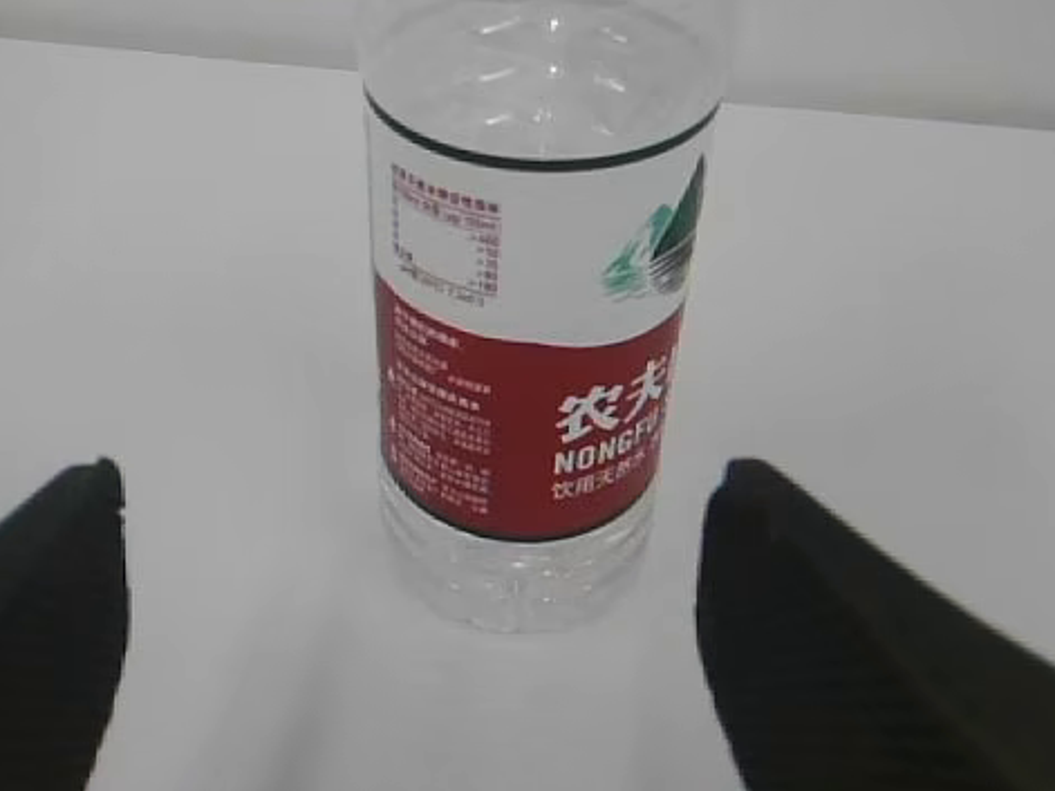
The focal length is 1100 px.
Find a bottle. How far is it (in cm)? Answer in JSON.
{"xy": [505, 478], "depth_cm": 21.0}
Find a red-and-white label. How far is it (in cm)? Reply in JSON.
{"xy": [529, 278], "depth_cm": 18.1}
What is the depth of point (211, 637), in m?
0.248
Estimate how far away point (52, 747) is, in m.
0.092
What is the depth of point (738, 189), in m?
0.391
